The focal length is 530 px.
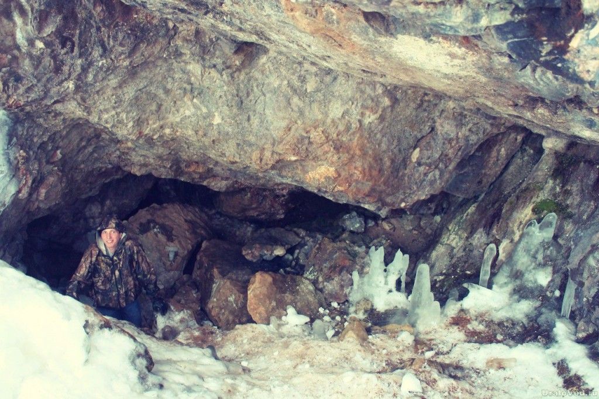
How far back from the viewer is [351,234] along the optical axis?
6117 millimetres

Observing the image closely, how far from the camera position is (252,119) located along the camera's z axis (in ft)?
14.9

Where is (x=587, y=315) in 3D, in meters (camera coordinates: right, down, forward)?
(2.13, 0.86, 3.91)

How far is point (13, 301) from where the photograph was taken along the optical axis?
3.56m

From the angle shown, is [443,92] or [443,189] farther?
[443,189]

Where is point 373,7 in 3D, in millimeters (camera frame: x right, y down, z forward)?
(368, -956, 2623)

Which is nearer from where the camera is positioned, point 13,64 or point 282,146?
point 13,64

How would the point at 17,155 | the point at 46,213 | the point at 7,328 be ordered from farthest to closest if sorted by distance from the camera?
the point at 46,213
the point at 17,155
the point at 7,328

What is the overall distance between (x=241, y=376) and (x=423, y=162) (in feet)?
7.86

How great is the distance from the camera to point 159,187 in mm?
6898

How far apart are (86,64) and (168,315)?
268cm

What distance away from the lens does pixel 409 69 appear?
340 cm

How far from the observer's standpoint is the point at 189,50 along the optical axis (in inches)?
165

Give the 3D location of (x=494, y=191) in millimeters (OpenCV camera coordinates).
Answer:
(1886, -76, 5098)

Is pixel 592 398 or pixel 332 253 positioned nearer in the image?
pixel 592 398

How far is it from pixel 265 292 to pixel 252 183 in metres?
1.27

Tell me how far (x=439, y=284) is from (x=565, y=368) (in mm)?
1457

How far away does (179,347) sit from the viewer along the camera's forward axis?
174 inches

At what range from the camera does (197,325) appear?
207 inches

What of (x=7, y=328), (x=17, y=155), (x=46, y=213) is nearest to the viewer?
(x=7, y=328)

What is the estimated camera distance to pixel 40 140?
14.6ft

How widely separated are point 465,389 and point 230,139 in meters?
2.79

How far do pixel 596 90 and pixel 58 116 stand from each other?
3954mm
